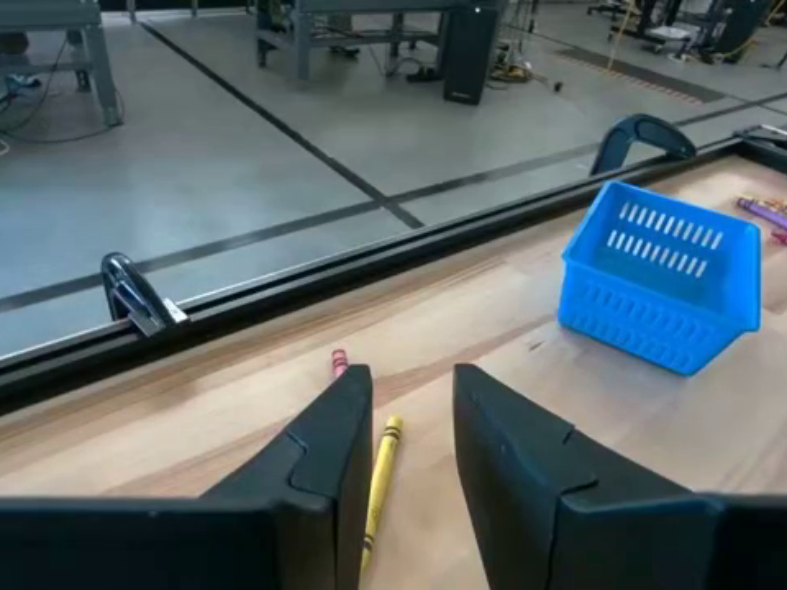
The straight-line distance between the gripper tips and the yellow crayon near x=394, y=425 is 0.179 m.
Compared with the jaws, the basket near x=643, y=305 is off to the right.
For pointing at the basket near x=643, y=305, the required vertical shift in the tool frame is down.
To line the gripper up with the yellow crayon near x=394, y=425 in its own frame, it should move 0.004 m right and 0.104 m down.
